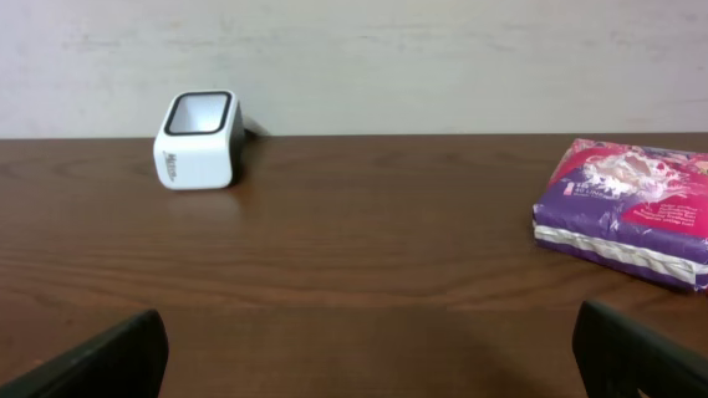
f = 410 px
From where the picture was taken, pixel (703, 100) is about 0.55 metres away.
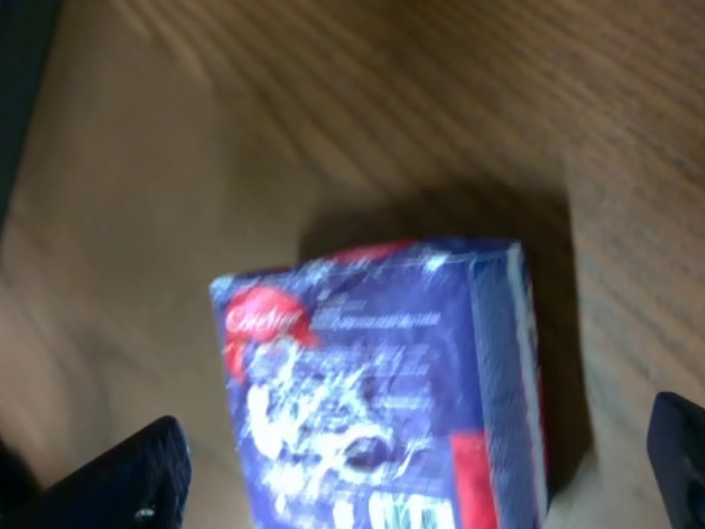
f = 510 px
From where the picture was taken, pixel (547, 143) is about 0.19 metres away.
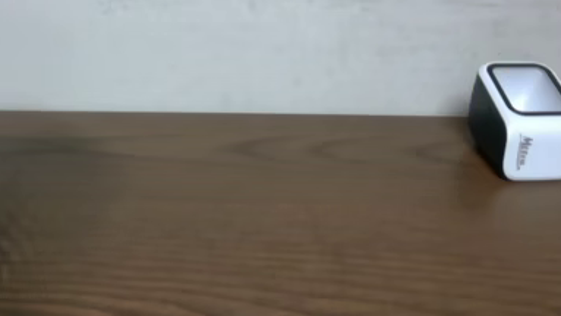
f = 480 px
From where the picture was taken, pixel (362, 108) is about 0.62 metres away.
